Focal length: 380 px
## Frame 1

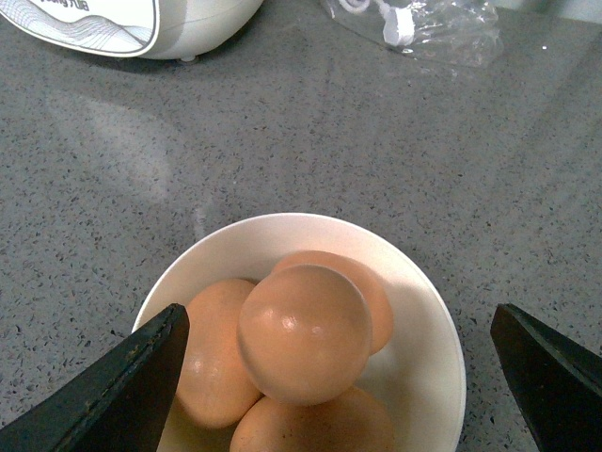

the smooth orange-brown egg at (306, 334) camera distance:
9.9 centimetres
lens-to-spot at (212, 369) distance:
13.2 centimetres
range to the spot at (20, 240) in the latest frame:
20.6 centimetres
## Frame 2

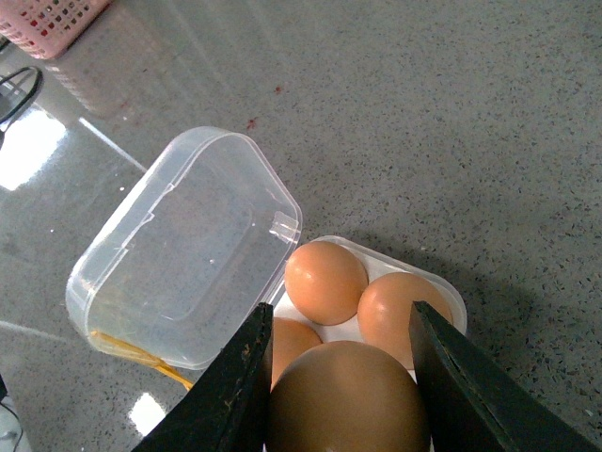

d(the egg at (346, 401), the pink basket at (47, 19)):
89.1 centimetres
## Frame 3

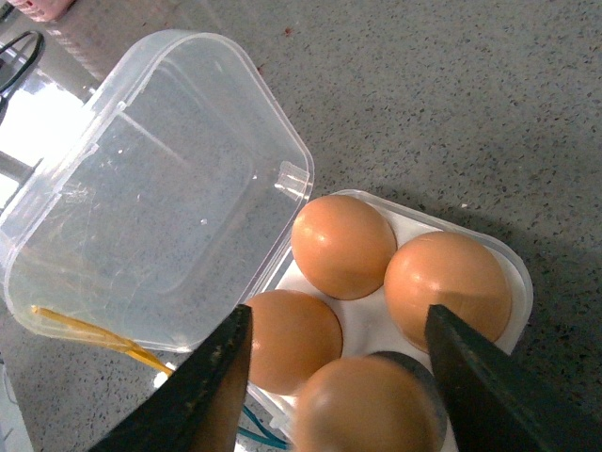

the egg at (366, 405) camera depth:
8.5 centimetres
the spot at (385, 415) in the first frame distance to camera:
13.4 centimetres
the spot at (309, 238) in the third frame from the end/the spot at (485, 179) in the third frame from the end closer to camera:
the spot at (309, 238) in the third frame from the end
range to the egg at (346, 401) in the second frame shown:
7.6 centimetres
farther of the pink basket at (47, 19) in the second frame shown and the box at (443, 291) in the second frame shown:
the pink basket
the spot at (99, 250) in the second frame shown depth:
12.5 centimetres
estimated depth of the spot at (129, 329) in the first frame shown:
18.0 centimetres
